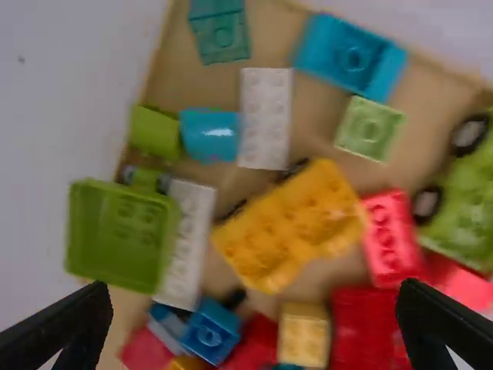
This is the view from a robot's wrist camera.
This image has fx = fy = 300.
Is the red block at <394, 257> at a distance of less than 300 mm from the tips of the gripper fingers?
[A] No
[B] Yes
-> B
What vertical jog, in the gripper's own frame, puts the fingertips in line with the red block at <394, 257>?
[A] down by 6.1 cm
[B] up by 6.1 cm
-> A
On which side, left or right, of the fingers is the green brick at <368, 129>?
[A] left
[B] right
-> B
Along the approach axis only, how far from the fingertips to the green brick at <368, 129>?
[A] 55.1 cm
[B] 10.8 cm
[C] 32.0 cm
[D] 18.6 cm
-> B
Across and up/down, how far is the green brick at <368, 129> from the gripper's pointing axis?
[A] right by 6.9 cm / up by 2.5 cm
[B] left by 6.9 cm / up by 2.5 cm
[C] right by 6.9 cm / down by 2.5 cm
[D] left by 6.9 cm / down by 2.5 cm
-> A
